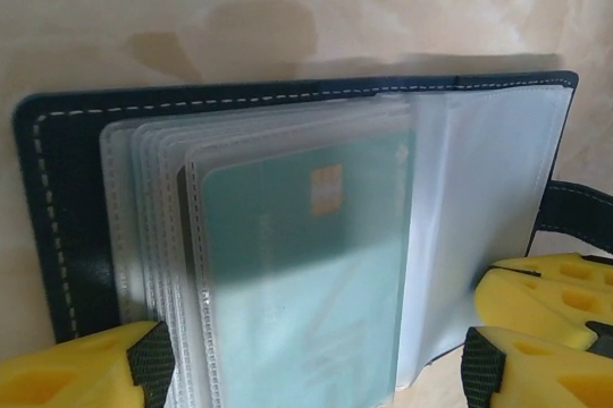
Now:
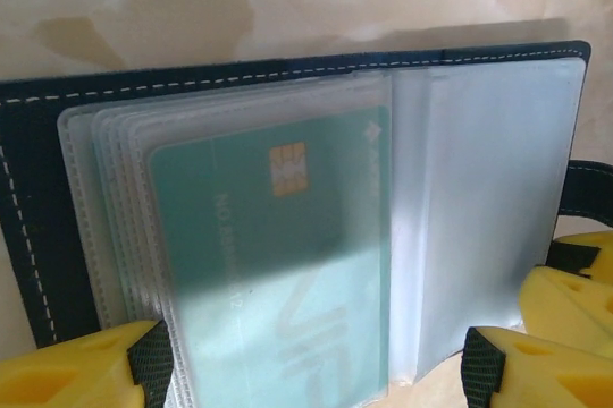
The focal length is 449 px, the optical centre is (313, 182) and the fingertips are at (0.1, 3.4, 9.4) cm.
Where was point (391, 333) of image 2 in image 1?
[400, 343]
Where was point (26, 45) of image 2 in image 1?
[117, 56]
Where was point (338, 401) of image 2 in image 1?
out of view
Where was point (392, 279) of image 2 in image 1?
[404, 292]
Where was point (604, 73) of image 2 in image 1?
[600, 106]
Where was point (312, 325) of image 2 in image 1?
[335, 337]
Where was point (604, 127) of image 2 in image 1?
[595, 155]
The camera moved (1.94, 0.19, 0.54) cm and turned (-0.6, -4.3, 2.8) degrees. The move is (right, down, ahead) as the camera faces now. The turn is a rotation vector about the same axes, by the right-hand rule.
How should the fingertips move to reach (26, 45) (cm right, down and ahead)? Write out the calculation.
Match in image 1: (117, 56)
Lens distortion: small
Without the rotation = (117, 56) rotated by (0.6, 4.3, -2.8) degrees = (150, 63)
Disparity in x = 150 - 26 = 124 px
Pixels from centre = 150 - 313 = -163 px
Depth = (focal length * move right - pixels from centre * move ahead) / disparity = (449 * 1.94 - (-163) * 0.54) / 124 = (871.06 - (-88.02)) / 124 = 959.08 / 124 = 7.7 cm
Right of the camera = (x - centre x) * depth / focal length = (26 - 313) * 7.7 / 449 = -4.9 cm
Down from the camera = (y - centre y) * depth / focal length = (45 - 182) * 7.7 / 449 = -2.3 cm
From the fingertips = (right, down, depth) - fingertips = (-4.9, -2.3, 7.7) - (0.1, 3.4, 9.4) = (-5.0, -5.7, -1.7) cm
Would closing now pinch that exact spot? no
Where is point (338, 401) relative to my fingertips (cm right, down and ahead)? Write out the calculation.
Match in image 1: out of view, so can't triangulate
Estimated depth: about 12.4 cm
Right of the camera = (x - centre x) * depth / focal length = (338 - 313) * 12.4 / 449 = 0.7 cm
Down from the camera = (y - centre y) * depth / focal length = (401 - 182) * 12.4 / 449 = 6.0 cm
From the fingertips = (right, down, depth) - fingertips = (0.7, 6.0, 12.4) - (0.1, 3.4, 9.4) = (0.6, 2.6, 3.0) cm
Would closing now pinch that exact spot? no
